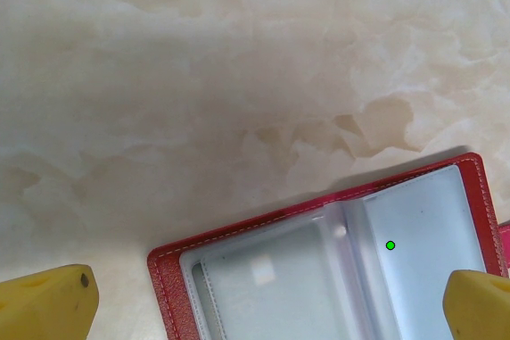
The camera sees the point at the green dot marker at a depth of 0.157 m.
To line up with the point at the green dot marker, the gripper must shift right.
